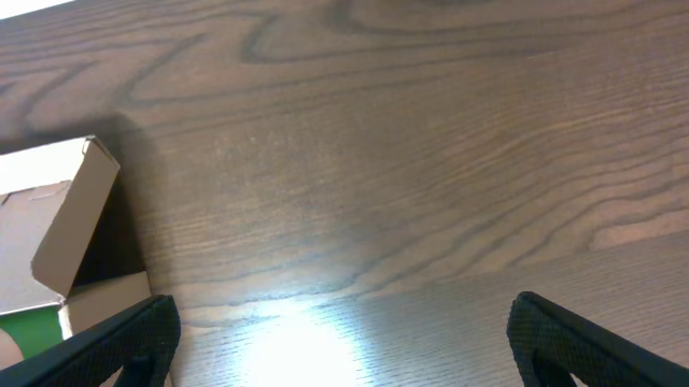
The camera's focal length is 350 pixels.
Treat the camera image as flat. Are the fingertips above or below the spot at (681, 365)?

above

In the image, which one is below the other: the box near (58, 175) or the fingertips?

the fingertips

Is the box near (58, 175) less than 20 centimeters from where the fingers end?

no

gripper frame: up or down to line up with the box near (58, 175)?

down

